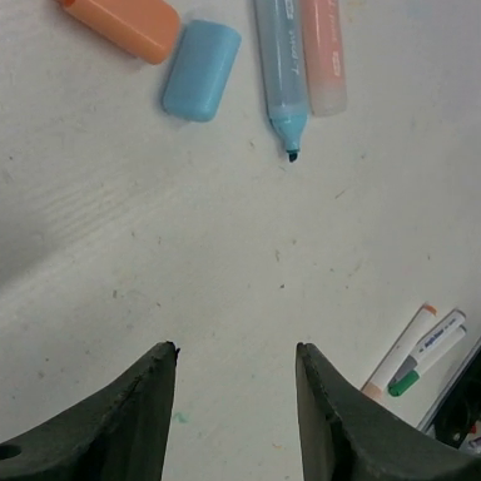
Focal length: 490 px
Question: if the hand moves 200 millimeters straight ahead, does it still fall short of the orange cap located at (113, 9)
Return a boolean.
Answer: False

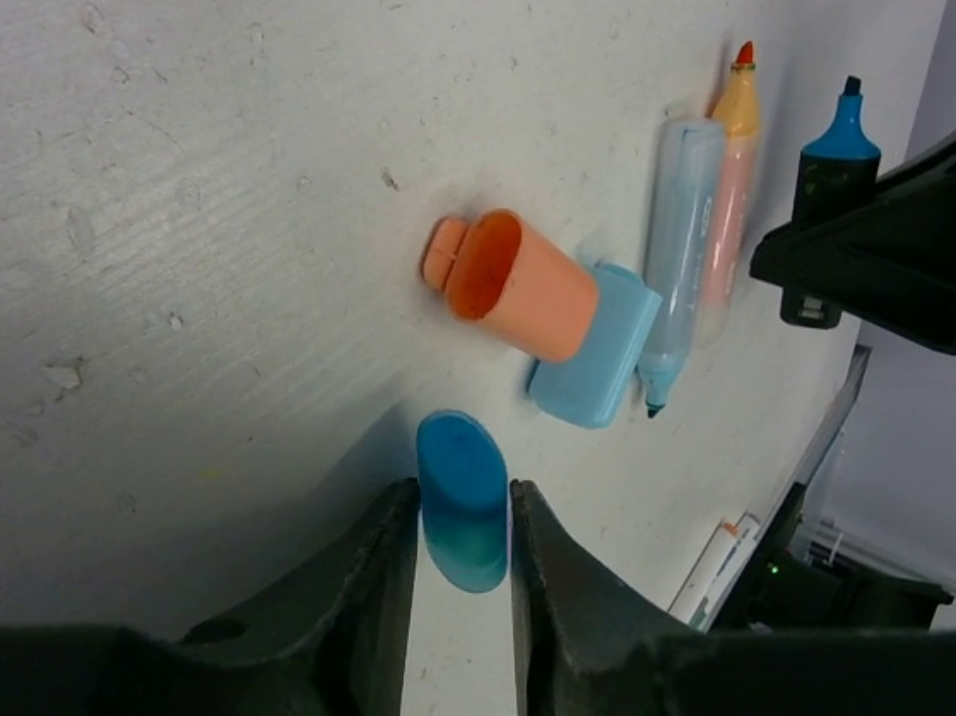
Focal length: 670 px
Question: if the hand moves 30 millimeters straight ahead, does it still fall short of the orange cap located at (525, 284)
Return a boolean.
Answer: False

